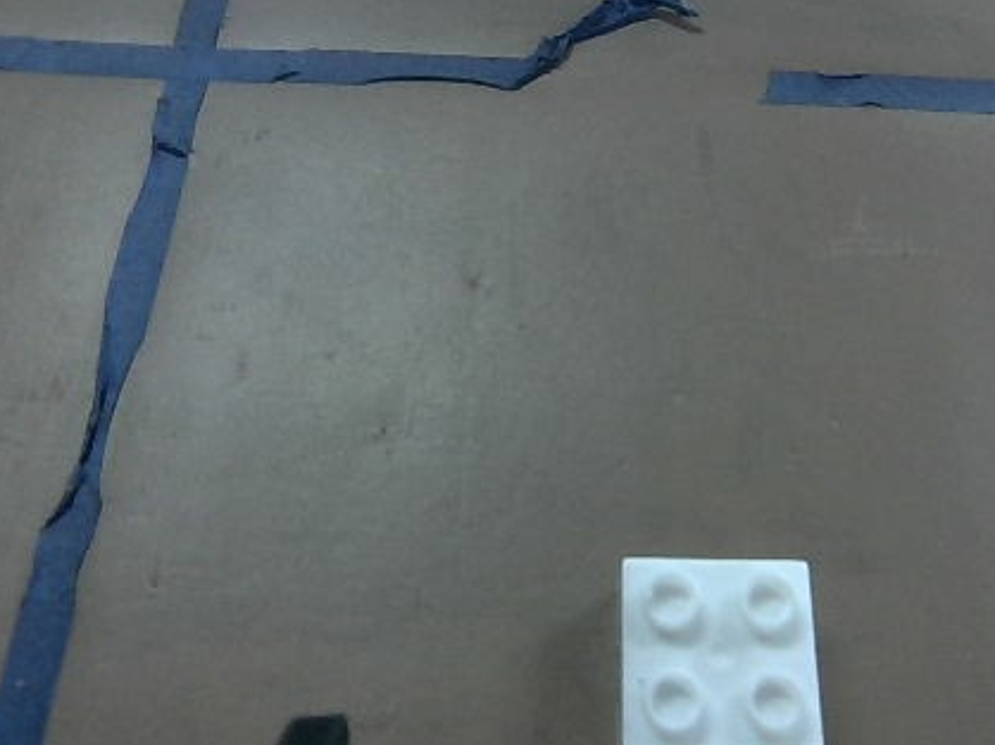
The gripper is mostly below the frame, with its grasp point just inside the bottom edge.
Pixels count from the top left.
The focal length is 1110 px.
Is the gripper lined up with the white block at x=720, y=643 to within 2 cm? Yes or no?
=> yes
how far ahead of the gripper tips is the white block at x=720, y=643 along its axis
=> about 22 mm
